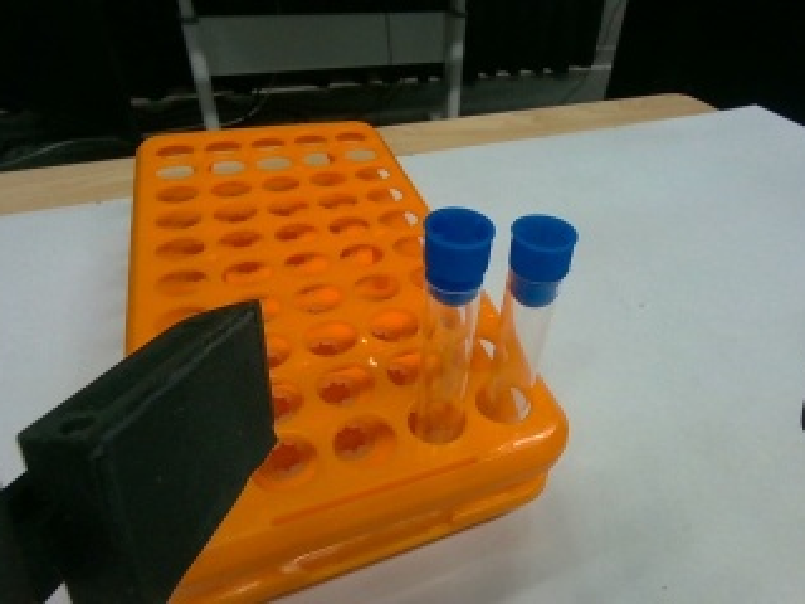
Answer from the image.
Operator: How long is the blue cap at (461, 230) physically? Report lengths in cm.
Robot: 2.2 cm
Operator: Estimate the real-world distance between the orange rack at (280, 210) and the blue cap at (461, 230).
A. 10.2 cm
B. 15.5 cm
Robot: B.
Operator: I need to know which is nearer the camera, the orange rack at (280, 210) or the blue cap at (461, 230).
A. the orange rack
B. the blue cap
Robot: B.
Operator: I'd like to know the width of the blue cap at (461, 230). Report lengths in cm.
Robot: 1.4 cm
